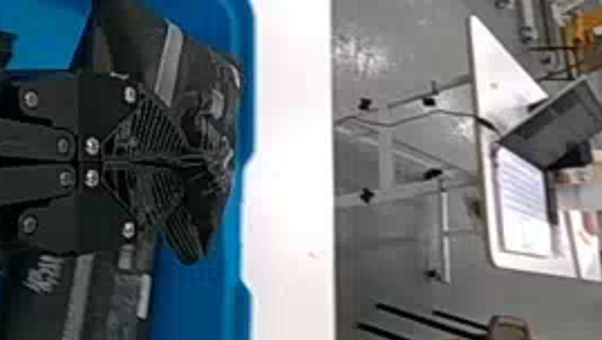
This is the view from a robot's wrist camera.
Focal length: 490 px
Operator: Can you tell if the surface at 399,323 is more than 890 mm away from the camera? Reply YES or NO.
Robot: YES
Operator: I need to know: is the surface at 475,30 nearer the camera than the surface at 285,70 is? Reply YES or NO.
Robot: NO
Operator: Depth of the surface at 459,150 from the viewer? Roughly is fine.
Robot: 2751 mm
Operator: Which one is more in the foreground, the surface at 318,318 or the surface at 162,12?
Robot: The surface at 162,12
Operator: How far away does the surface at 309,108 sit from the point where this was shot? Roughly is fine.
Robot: 497 mm
